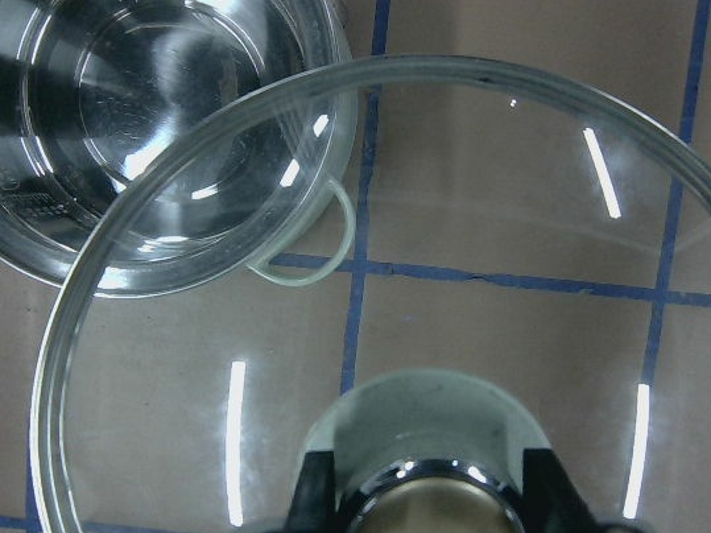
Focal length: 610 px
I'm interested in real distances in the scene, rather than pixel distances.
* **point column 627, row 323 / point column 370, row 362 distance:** 0.21m
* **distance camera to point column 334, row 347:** 0.49m
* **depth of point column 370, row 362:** 0.49m
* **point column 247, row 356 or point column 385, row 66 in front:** point column 385, row 66
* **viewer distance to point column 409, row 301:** 0.48m
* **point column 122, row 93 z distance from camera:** 0.43m
